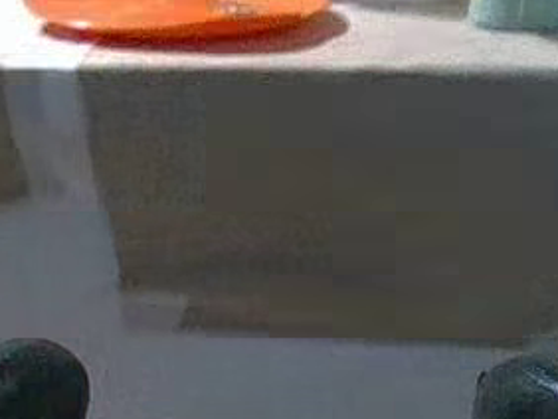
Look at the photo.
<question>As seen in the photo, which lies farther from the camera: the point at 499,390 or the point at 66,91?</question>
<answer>point at 66,91</answer>
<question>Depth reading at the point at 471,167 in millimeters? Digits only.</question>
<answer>470</answer>
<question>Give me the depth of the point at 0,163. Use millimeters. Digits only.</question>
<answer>485</answer>
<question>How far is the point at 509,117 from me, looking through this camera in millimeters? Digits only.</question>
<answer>460</answer>
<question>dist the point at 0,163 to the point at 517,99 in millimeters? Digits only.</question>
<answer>300</answer>
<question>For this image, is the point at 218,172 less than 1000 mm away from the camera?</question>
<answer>Yes.</answer>
